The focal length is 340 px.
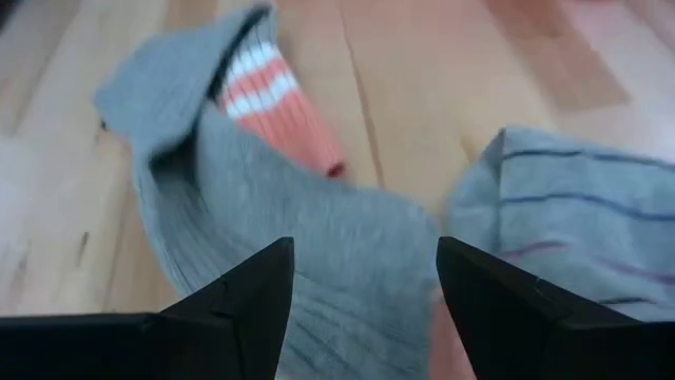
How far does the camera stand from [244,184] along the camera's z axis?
14.1 cm

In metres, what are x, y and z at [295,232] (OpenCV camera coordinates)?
(-0.018, 0.016, 0.136)

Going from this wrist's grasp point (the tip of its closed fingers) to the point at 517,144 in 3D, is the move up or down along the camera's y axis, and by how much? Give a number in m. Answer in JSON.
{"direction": "up", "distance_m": 0.039}

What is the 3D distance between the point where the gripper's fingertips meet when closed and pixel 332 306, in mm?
26

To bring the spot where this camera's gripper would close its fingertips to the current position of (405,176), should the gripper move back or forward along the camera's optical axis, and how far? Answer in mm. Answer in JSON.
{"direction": "forward", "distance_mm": 49}

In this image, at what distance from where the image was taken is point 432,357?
0.364 ft

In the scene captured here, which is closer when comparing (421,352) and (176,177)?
(421,352)

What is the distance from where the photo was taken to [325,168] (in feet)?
0.500

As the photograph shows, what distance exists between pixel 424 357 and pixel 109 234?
0.145 metres

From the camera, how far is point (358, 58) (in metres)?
0.205

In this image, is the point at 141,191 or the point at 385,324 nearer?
the point at 385,324

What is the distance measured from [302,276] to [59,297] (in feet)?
0.347

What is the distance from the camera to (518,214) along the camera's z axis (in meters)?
0.122

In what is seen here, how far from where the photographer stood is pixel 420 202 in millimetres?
151

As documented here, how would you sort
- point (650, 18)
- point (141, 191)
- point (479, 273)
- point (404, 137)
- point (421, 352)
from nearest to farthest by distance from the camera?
point (479, 273)
point (421, 352)
point (141, 191)
point (404, 137)
point (650, 18)

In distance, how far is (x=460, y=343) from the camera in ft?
0.366

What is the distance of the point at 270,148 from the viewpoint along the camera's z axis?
149 mm

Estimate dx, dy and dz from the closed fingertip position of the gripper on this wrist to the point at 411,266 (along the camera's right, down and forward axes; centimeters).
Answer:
(1.6, 0.8, 1.5)

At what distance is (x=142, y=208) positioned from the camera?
0.444 ft

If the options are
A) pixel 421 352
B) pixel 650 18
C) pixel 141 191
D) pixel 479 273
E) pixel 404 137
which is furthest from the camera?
pixel 650 18

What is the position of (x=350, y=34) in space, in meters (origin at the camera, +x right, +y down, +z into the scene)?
(0.007, -0.102, 0.218)

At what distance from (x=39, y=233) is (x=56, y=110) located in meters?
0.087

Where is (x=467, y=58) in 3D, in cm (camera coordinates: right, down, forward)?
(7.4, -7.8, 19.7)

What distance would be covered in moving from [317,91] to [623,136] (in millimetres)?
154

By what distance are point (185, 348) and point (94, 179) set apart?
0.560 feet

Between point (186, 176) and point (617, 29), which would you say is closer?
point (186, 176)

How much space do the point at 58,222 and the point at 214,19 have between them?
6.43 inches
